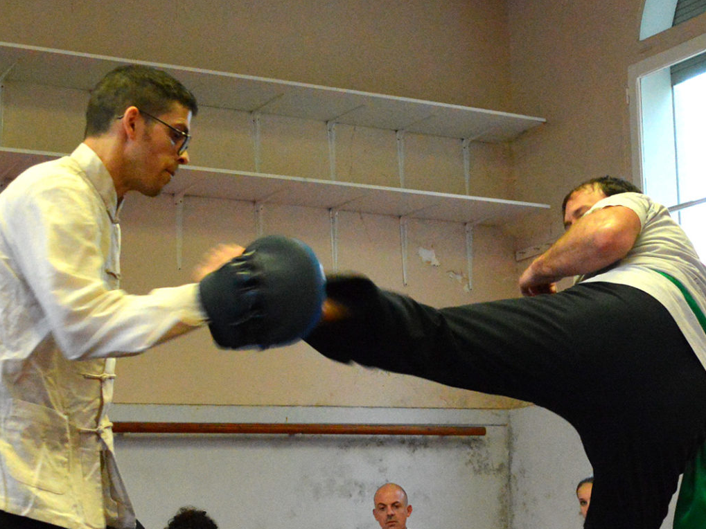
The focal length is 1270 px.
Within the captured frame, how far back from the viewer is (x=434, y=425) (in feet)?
24.3

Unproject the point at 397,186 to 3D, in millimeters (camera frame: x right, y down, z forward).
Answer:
(273, -469, 7821)

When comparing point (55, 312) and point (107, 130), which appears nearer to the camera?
point (55, 312)

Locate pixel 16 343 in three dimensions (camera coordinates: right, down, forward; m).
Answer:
(-0.57, 0.14, 2.15)

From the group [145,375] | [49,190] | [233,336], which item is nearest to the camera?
[233,336]

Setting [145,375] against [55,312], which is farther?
[145,375]

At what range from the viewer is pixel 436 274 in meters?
7.86

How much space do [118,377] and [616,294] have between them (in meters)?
4.67

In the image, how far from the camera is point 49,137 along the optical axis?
6860 millimetres

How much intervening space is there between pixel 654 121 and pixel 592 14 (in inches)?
32.6

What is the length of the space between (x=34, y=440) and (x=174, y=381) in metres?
4.73

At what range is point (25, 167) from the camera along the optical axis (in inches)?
262

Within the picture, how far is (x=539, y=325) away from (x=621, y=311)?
0.67ft

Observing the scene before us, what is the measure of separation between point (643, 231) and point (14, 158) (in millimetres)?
4493

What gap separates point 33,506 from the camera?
82.3 inches

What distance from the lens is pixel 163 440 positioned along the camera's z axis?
6.71m

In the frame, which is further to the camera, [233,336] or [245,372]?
[245,372]

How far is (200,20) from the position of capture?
735 centimetres

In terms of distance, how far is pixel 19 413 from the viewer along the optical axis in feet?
7.07

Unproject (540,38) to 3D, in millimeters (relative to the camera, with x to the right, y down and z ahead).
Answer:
(1182, -1410, 8113)

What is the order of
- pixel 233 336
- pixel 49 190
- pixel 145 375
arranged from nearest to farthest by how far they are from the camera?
pixel 233 336, pixel 49 190, pixel 145 375

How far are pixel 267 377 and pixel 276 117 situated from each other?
60.4 inches

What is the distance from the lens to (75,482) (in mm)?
2189
